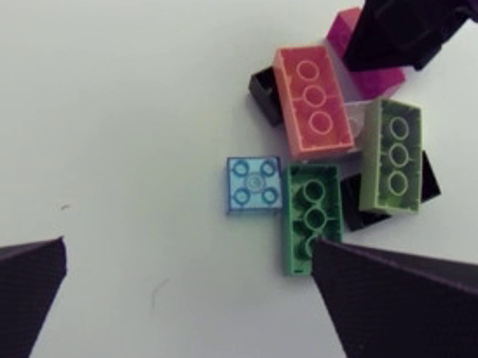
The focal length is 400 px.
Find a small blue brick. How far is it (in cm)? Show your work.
Position in the image: (252, 170)
Edge pixels: (254, 158), (254, 212)
Size in pixels = 212 − 158 = 54 px
Real size ≈ 3.1 cm
Depth = focal length × real size ÷ size in pixels = 400 × 3.1 ÷ 54 = 23.0 cm
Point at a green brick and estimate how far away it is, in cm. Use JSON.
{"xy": [391, 149], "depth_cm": 20.3}
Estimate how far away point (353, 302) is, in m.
0.087
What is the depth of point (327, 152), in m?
0.210
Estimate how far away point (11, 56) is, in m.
0.277
